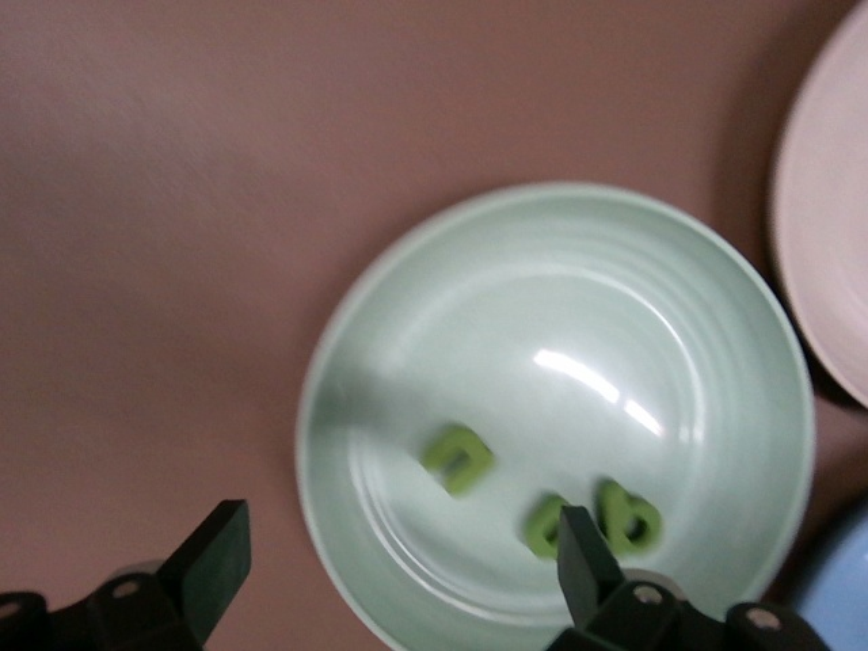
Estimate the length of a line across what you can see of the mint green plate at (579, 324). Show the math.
Physical span ≈ 19.6 cm
Edge pixels: (297, 460), (804, 368)
Span in pixels = √((804 - 297)² + (460 - 368)²) = 515 px
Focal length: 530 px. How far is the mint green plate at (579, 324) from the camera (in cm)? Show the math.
Depth = focal length · physical span / span in pixels = 530 · 19.6 / 515 = 20.2 cm
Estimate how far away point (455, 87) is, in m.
0.209
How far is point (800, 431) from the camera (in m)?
0.205
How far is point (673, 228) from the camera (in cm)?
19.7
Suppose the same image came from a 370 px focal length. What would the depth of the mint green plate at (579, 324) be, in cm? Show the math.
Depth = focal length · physical span / span in pixels = 370 · 19.6 / 515 = 14.1 cm
